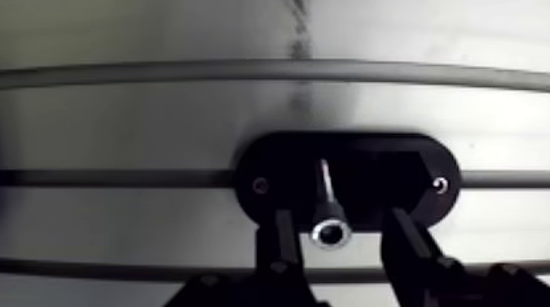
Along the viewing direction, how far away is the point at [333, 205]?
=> around 19.1 cm
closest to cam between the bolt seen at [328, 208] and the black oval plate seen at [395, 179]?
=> the bolt
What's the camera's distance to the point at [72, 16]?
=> around 21.6 cm
